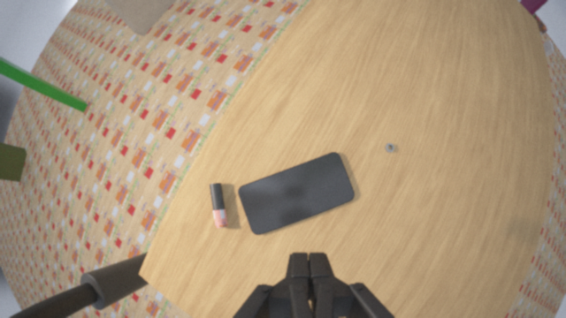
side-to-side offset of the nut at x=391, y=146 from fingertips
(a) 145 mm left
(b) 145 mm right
(b)
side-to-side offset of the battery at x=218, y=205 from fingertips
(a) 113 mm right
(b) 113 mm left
(b)
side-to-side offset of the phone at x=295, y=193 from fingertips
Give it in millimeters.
4 mm left
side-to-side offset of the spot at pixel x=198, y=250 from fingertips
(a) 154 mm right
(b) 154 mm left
(b)
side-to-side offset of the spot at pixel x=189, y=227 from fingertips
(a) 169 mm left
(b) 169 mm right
(a)
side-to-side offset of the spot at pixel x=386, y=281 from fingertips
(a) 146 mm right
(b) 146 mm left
(a)
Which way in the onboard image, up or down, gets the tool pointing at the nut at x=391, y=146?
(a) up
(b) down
(a)
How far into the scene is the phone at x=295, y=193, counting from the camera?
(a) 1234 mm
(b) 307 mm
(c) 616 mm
(b)
